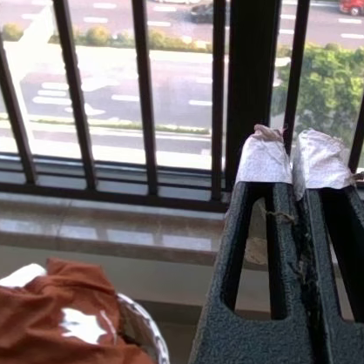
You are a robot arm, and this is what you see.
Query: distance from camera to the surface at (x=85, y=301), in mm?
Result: 890 mm.
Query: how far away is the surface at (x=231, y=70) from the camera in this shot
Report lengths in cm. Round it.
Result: 97 cm.
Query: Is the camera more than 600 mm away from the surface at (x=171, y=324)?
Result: Yes.
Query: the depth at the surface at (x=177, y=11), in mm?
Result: 921 mm.
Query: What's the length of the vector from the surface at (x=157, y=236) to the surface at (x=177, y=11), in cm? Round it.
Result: 45 cm.
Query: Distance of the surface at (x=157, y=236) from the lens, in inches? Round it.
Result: 46 in.
